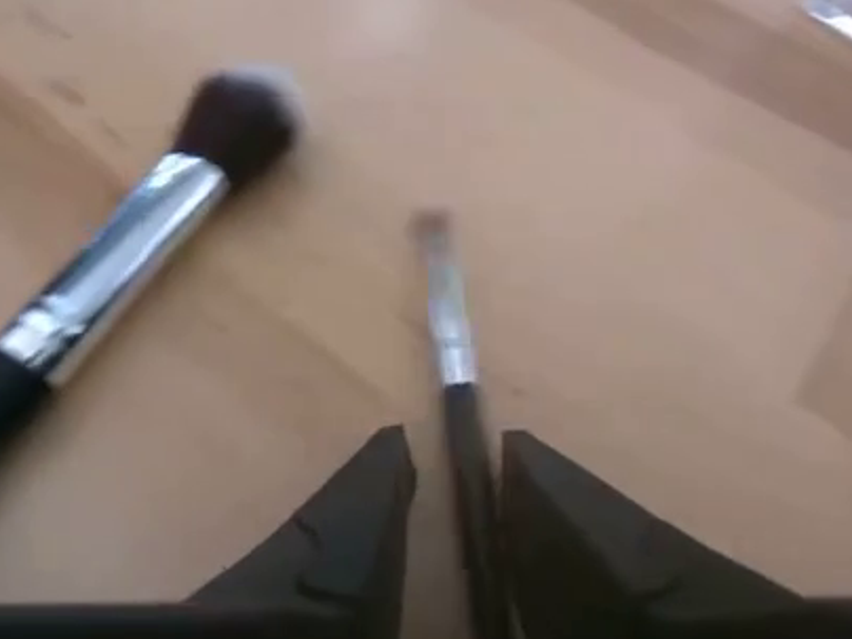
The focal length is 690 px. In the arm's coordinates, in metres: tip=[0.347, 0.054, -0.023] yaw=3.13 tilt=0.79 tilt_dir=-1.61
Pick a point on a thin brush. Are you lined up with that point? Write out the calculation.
Thin brush: pixel (448, 319)
Going straight down, the gripper lands at: (454, 461)
Error right in the picture ≈ -0.001 m
Error up in the picture ≈ 0.019 m
Picture right, in the arm's axes = (cos(yaw), sin(yaw)) = (cos(3.13), sin(3.13)) = (-1.000, 0.012)
Picture up, in the arm's axes = (-sin(yaw), cos(yaw)) = (-0.012, -1.000)
Move = error right × picture right + error up × picture up = -0.001 × (-1.000, 0.012) + 0.019 × (-0.012, -1.000) = (0.001, -0.019) m
Target = tip + move = (0.347, 0.054) + (0.001, -0.019) = (0.348, 0.035) m
Distance to move = √(0.001² + (-0.019)²) = 0.019 m
Lined up (within 0.02 m)? 0.019 < 0.02, so yes
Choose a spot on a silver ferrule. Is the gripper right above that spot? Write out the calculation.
Silver ferrule: pixel (49, 338)
Going straight down, the gripper lands at: (454, 461)
Error right in the picture ≈ -0.059 m
Error up in the picture ≈ 0.011 m
Picture right, in the arm's axes = (cos(yaw), sin(yaw)) = (cos(3.13), sin(3.13)) = (-1.000, 0.012)
Picture up, in the arm's axes = (-sin(yaw), cos(yaw)) = (-0.012, -1.000)
Move = error right × picture right + error up × picture up = -0.059 × (-1.000, 0.012) + 0.011 × (-0.012, -1.000) = (0.059, -0.012) m
Target = tip + move = (0.347, 0.054) + (0.059, -0.012) = (0.406, 0.042) m
Distance to move = √(0.059² + (-0.012)²) = 0.060 m
Lined up (within 0.02 m)? 0.060 ≥ 0.02, so no
